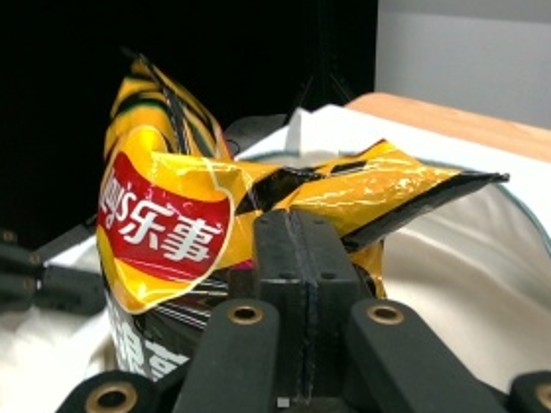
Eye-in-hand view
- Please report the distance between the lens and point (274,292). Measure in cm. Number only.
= 7.8
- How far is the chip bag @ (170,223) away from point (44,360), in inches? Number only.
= 6.6
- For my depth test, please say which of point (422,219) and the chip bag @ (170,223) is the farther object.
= point (422,219)
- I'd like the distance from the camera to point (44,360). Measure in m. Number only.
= 0.228
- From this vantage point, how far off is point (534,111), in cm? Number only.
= 136.2
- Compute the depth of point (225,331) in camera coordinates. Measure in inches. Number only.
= 2.6
